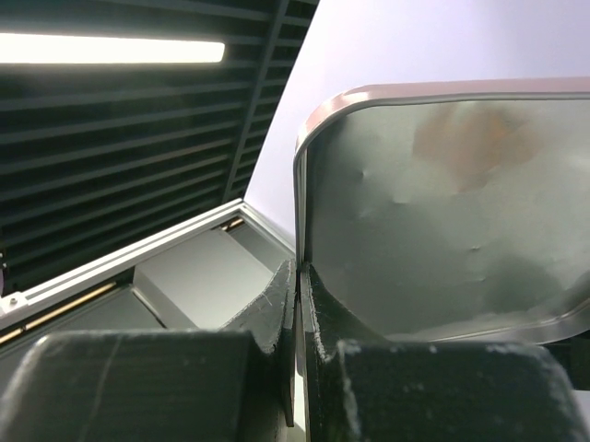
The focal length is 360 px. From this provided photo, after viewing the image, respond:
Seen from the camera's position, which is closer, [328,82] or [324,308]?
[324,308]

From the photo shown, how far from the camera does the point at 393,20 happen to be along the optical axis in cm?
67.0

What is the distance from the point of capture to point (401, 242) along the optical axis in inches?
6.35

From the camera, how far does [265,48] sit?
261.8 cm

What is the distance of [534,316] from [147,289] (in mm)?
2612

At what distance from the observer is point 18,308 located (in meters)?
0.572

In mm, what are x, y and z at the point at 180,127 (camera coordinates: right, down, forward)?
(-842, -685, 2490)

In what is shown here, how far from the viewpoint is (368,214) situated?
0.150 meters

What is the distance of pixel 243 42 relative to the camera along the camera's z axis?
2.466 metres

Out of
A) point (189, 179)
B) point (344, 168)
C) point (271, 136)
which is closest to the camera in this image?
point (344, 168)

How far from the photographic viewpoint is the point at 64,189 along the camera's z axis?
2.003m

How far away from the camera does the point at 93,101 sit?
6.016 ft

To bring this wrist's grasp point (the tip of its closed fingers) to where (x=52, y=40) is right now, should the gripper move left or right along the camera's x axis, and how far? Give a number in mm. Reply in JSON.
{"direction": "left", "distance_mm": 1038}

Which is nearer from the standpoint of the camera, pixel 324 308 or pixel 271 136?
pixel 324 308

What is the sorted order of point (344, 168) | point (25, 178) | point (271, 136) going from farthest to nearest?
1. point (25, 178)
2. point (271, 136)
3. point (344, 168)

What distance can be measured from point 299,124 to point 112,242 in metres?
2.158

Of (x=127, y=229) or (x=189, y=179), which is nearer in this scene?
(x=127, y=229)

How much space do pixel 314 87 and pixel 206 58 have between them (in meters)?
1.752

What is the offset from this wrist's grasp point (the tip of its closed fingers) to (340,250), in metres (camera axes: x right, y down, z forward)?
(0.018, -0.008, 0.008)

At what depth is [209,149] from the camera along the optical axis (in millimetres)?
2952

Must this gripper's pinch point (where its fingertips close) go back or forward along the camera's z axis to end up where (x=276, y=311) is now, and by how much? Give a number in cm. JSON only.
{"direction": "back", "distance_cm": 5.8}

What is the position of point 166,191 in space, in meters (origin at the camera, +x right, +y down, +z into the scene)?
(-1.023, -0.262, 2.720)

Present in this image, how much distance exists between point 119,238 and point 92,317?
1.838 ft

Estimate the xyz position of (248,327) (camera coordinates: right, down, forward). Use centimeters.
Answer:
(-1.2, 2.2, 8.0)

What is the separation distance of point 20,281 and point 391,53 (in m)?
2.355

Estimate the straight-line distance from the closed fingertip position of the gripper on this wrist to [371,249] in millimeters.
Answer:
35

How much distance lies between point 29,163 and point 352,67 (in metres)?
1.689
